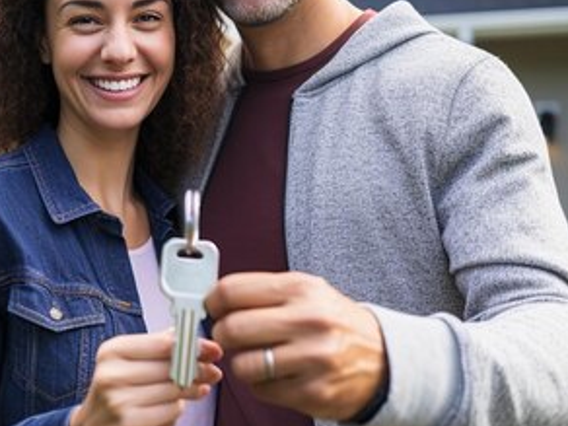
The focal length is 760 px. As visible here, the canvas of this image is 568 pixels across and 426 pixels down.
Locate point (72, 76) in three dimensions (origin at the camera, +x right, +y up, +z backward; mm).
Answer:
(-414, 266, -1453)

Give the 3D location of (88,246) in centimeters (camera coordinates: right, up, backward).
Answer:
(-38, -6, -145)

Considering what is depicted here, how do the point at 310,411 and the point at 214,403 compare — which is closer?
the point at 310,411

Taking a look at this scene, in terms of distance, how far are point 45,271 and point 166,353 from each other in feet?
1.71

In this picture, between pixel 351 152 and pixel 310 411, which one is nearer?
pixel 310 411

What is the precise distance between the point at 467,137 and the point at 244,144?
0.56m

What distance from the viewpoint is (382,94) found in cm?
145

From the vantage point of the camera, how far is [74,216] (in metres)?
1.42

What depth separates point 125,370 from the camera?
2.92 feet

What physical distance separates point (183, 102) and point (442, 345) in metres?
1.03

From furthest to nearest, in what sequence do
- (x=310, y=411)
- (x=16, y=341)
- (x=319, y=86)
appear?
(x=319, y=86) > (x=16, y=341) > (x=310, y=411)

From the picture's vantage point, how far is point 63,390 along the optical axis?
1327 mm

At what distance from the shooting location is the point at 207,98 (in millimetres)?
1741

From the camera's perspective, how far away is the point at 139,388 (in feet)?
2.94

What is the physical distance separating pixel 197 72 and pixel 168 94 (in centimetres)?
8

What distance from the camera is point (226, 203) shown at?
1614 millimetres

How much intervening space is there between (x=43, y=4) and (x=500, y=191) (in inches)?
38.4

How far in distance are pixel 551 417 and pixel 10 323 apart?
845mm

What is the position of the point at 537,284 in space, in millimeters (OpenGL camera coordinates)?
(336, -94, -1070)

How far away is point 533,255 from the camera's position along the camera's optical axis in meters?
1.09

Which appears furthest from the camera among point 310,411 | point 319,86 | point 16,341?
point 319,86

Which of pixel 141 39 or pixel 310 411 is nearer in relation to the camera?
pixel 310 411

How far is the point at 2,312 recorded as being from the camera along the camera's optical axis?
1.28 meters
